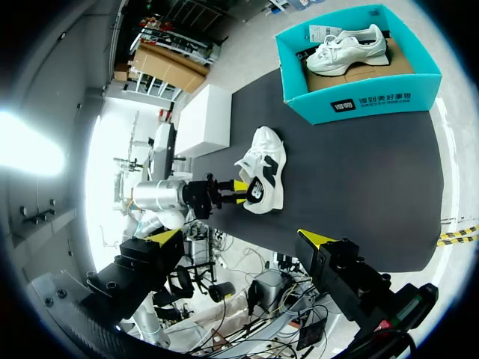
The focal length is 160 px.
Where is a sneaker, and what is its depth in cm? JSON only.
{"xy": [262, 164], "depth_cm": 45.9}
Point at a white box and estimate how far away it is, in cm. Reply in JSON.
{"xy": [205, 119], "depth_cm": 64.4}
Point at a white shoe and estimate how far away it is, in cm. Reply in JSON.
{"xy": [334, 55], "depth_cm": 28.3}
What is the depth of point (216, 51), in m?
2.638
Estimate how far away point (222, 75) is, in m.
2.418
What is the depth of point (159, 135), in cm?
168.8
